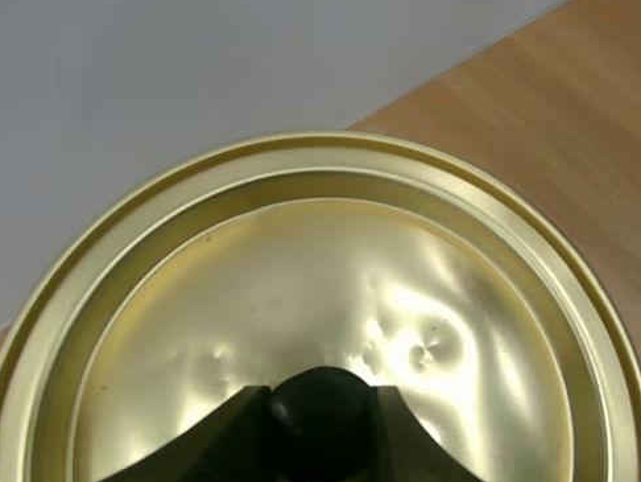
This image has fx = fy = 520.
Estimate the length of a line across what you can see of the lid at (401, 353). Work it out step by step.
True size ≈ 16.2 cm
Endpoints: (20, 315), (640, 377)
Apparent size = √((640 − 20)² + (377 − 315)²) = 623 px
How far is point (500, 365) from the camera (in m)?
0.144
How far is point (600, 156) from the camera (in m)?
0.404
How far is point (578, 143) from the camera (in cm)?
41.1
